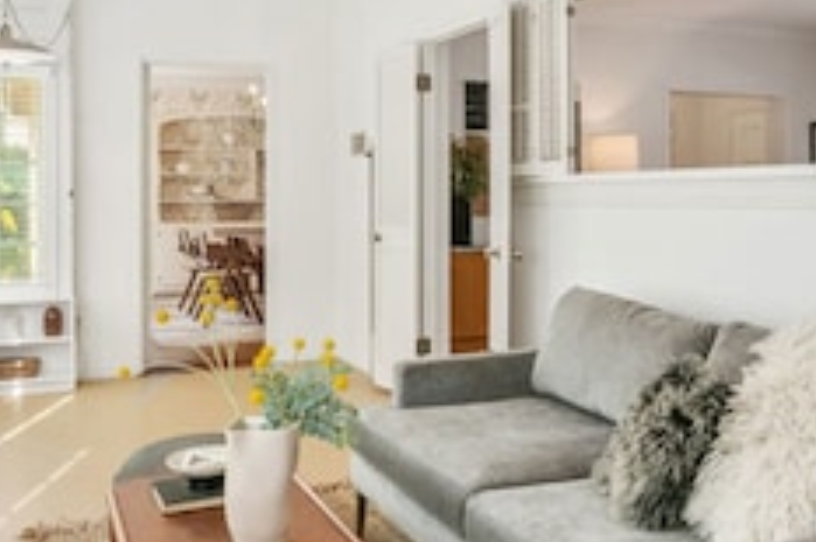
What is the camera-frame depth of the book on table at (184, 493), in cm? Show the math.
Edges: (155, 497), (224, 487)
Physical span across the line of sight ≈ 17.6 cm
Span in the image = sqrt((224 - 155)^2 + (497 - 487)^2) = 70 px
Focal length ≈ 1000 px
Distance = focal length * physical span / span in the image = 1000 * 17.6 / 70 = 251.4 cm
